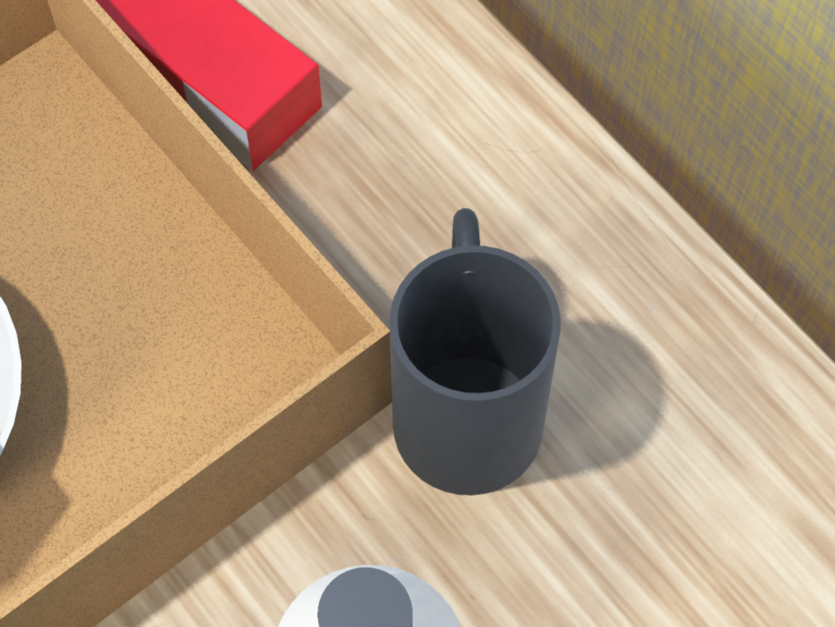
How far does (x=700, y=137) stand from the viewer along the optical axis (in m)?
1.14

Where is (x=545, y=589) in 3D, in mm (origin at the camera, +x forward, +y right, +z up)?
(763, 54, -116)

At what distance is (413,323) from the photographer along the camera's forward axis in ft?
2.44

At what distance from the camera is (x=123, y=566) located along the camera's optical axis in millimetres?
726

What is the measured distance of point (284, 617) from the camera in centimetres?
62.2

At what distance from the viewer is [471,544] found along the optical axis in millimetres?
771

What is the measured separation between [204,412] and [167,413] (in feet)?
0.05

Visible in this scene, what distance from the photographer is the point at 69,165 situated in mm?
848

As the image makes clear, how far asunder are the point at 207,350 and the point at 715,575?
24.4cm

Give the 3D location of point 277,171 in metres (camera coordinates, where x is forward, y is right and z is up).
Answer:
(0.850, -0.066, 0.067)

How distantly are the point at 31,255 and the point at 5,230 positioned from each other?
0.02m

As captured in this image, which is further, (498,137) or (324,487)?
(498,137)

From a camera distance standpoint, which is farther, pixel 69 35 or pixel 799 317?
pixel 799 317

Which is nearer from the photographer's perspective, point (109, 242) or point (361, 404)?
point (361, 404)

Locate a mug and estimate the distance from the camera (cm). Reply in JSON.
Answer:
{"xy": [474, 347], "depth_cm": 79.3}

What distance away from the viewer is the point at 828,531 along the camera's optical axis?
30.47 inches

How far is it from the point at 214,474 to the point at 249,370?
93 mm

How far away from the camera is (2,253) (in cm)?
82.8
